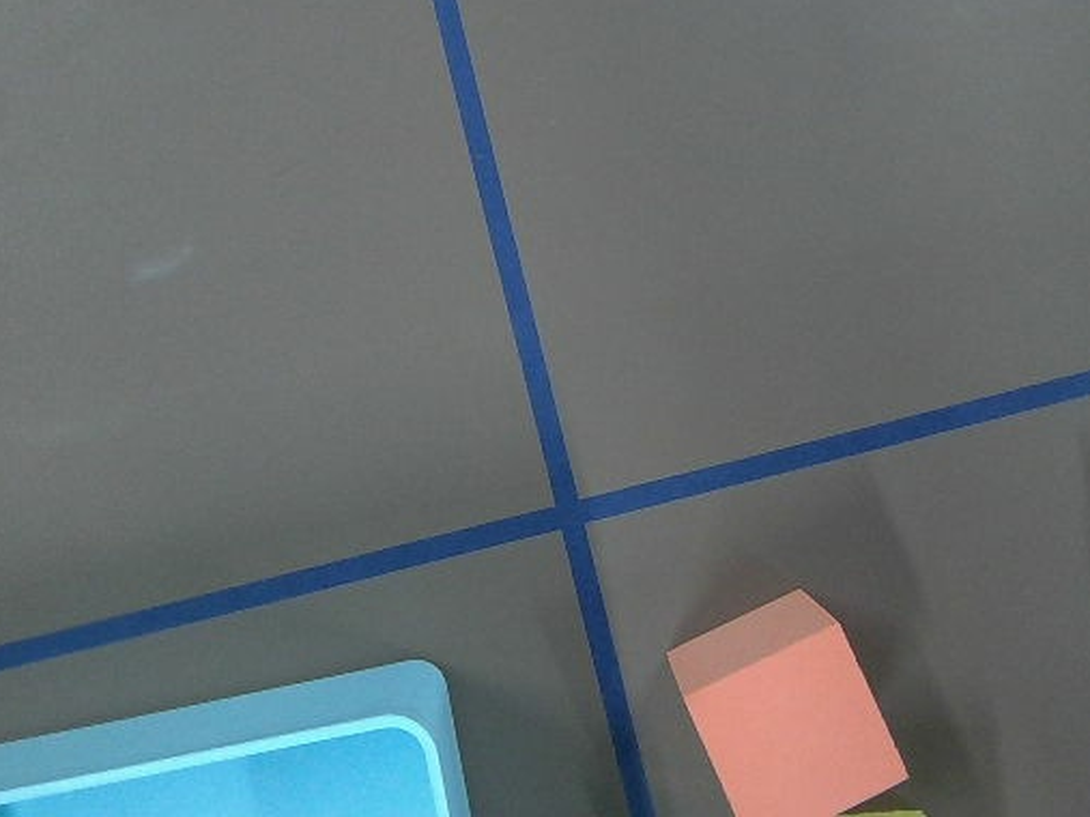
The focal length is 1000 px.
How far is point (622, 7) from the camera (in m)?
0.43
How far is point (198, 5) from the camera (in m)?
0.43
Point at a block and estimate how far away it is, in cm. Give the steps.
Pixel: (790, 721)
Edge pixels: (708, 752), (864, 680)
Span in the image = √((864 - 708)² + (752 - 680)²) = 172 px
Physical span ≈ 6.2 cm
Depth = focal length × physical span / span in the image = 1000 × 6.2 / 172 = 36.0 cm
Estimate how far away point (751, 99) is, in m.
0.43
